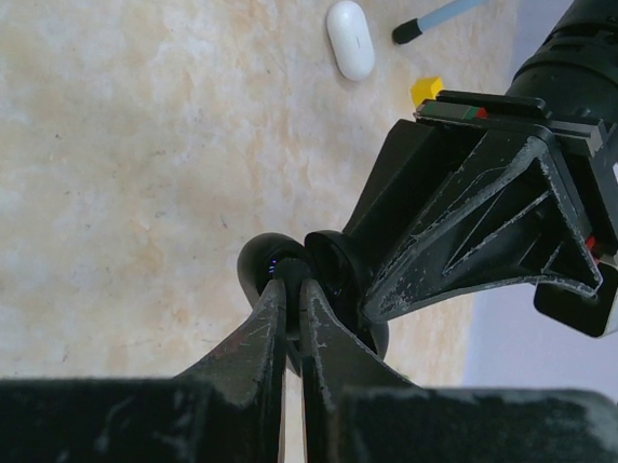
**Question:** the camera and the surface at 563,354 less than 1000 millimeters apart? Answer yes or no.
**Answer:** Yes.

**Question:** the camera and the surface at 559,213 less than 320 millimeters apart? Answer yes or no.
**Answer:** Yes.

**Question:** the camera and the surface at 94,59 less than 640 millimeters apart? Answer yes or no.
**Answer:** Yes.

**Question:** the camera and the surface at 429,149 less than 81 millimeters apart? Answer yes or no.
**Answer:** No.

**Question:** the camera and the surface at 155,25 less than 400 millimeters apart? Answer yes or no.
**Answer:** Yes.

